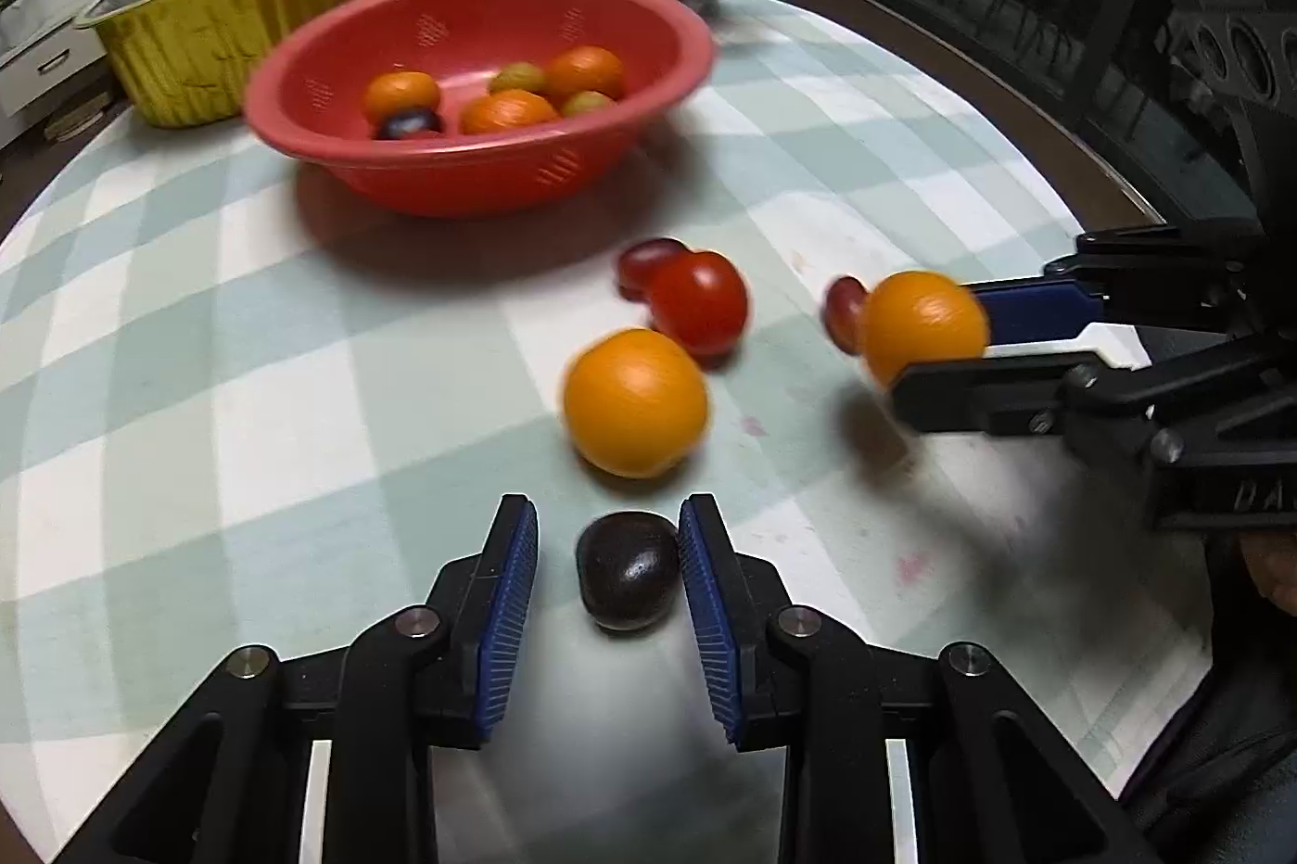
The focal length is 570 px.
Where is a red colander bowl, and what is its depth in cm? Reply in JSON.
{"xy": [450, 27], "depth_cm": 26.2}
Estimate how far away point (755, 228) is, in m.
0.219
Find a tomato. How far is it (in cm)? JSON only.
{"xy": [697, 294], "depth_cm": 16.4}
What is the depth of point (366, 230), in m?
0.210
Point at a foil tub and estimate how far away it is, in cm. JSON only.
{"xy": [187, 27], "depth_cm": 20.3}
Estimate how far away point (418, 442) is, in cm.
15.9
